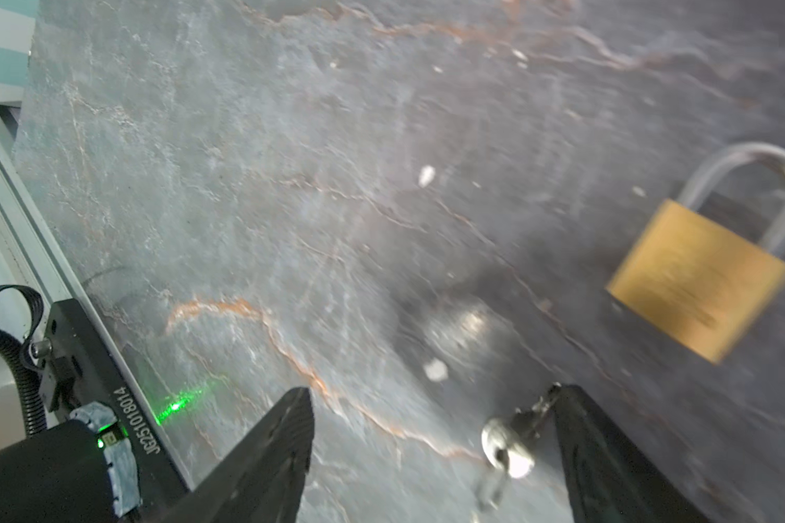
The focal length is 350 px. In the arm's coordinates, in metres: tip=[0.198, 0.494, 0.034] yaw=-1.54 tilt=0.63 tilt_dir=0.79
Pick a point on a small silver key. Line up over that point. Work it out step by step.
Small silver key: pixel (504, 446)
Going straight down, the gripper lands at: (459, 380)
Gap right in the picture ≈ 0.014 m
Gap up in the picture ≈ -0.016 m
Picture right, in the arm's axes = (cos(yaw), sin(yaw)) = (cos(-1.54), sin(-1.54)) = (0.031, -1.000)
Picture up, in the arm's axes = (-sin(yaw), cos(yaw)) = (1.000, 0.031)
Move = gap right × picture right + gap up × picture up = 0.014 × (0.031, -1.000) + (-0.016) × (1.000, 0.031) = (-0.016, -0.014) m
Target = tip + move = (0.198, 0.494) + (-0.016, -0.014) = (0.182, 0.480) m
Distance to move = √((-0.016)² + (-0.014)²) = 0.021 m
Lined up already (within 0.02 m)? 0.021 ≥ 0.02, so no
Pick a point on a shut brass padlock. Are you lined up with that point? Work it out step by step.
Shut brass padlock: pixel (698, 274)
Going straight down, the gripper lands at: (459, 380)
Gap right in the picture ≈ 0.059 m
Gap up in the picture ≈ 0.039 m
Picture right, in the arm's axes = (cos(yaw), sin(yaw)) = (cos(-1.54), sin(-1.54)) = (0.031, -1.000)
Picture up, in the arm's axes = (-sin(yaw), cos(yaw)) = (1.000, 0.031)
Move = gap right × picture right + gap up × picture up = 0.059 × (0.031, -1.000) + 0.039 × (1.000, 0.031) = (0.041, -0.058) m
Target = tip + move = (0.198, 0.494) + (0.041, -0.058) = (0.239, 0.436) m
Distance to move = √(0.041² + (-0.058)²) = 0.071 m
Lined up (within 0.02 m)? 0.071 ≥ 0.02, so no
